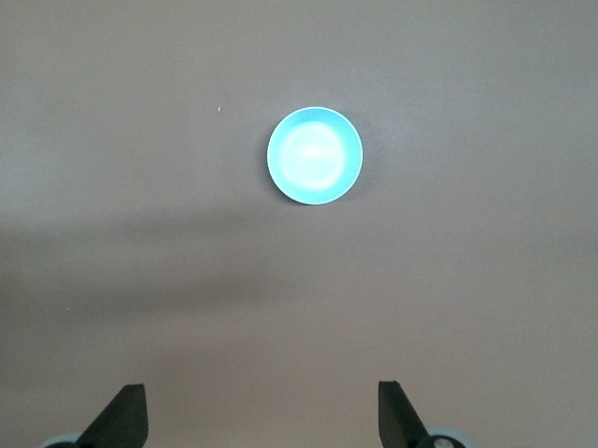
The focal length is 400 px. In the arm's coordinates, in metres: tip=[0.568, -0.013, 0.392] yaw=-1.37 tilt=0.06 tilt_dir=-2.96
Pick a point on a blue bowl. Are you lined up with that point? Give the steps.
Blue bowl: at (314, 145)
Going straight down, the gripper lands at: (278, 238)
Offset right in the picture ≈ 0.049 m
Offset up in the picture ≈ 0.126 m
Picture right, in the arm's axes = (cos(yaw), sin(yaw)) = (cos(-1.37), sin(-1.37)) = (0.199, -0.980)
Picture up, in the arm's axes = (-sin(yaw), cos(yaw)) = (0.980, 0.199)
Move = offset right × picture right + offset up × picture up = 0.049 × (0.199, -0.980) + 0.126 × (0.980, 0.199) = (0.133, -0.023) m
New position = tip + move = (0.568, -0.013) + (0.133, -0.023) = (0.701, -0.036) m
Length of the move = √(0.133² + (-0.023)²) = 0.135 m
Lined up (within 0.02 m)? 0.135 ≥ 0.02, so no
